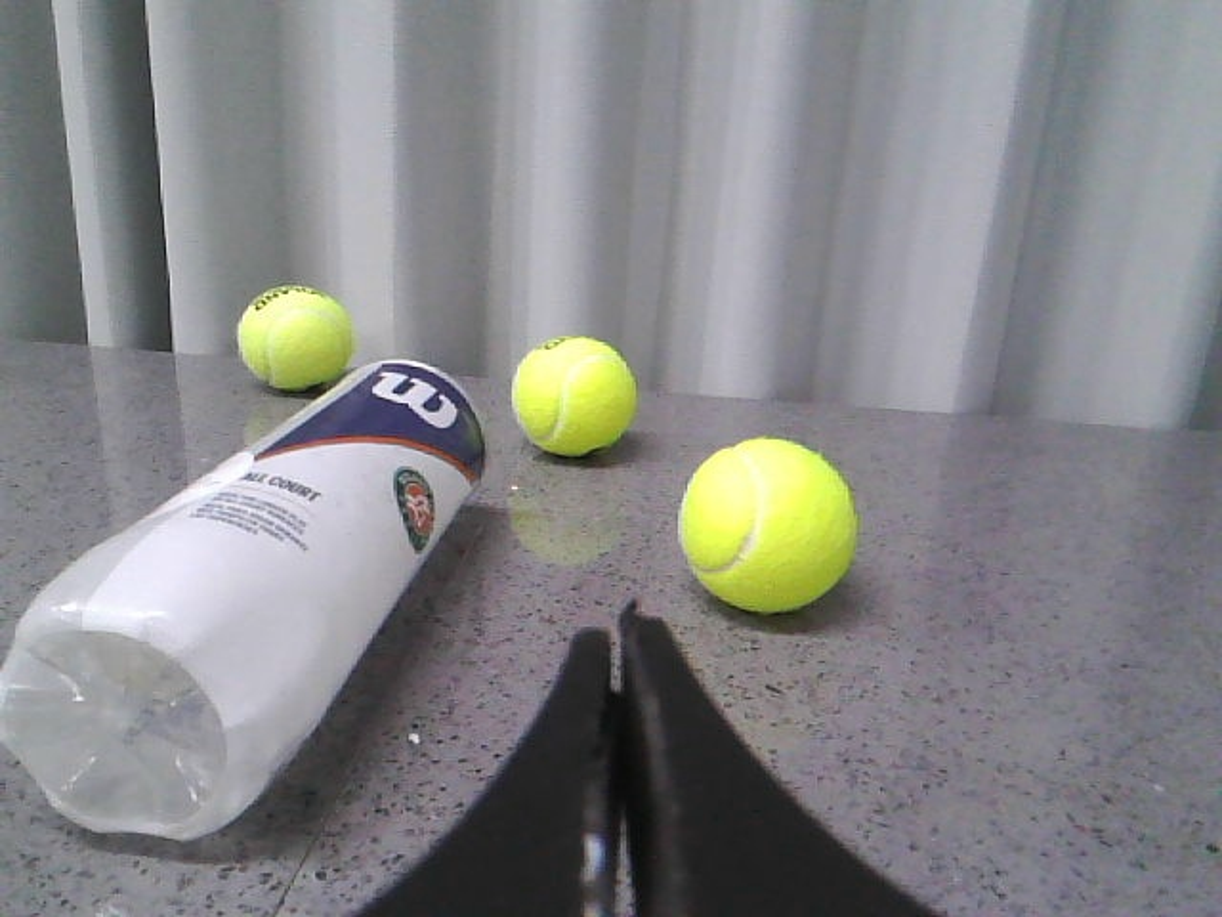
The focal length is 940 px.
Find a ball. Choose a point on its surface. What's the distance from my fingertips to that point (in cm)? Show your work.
Where the fingertips would meet: at (629, 694), depth ≈ 11.7 cm
Ball: at (766, 511), depth ≈ 33.7 cm
Ahead = object depth − fingertip depth = 33.7 − 11.7 = 22.0 cm
Right of the fingertips ≈ 5.5 cm
Down from the fingertips ≈ -0.5 cm
Distance = √(ahead² + right² + down²) = √(22.0² + 5.5² + (-0.5)²) = 22.7 cm
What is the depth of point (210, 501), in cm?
26.3
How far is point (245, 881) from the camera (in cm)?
22.7
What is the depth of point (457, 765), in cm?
27.0
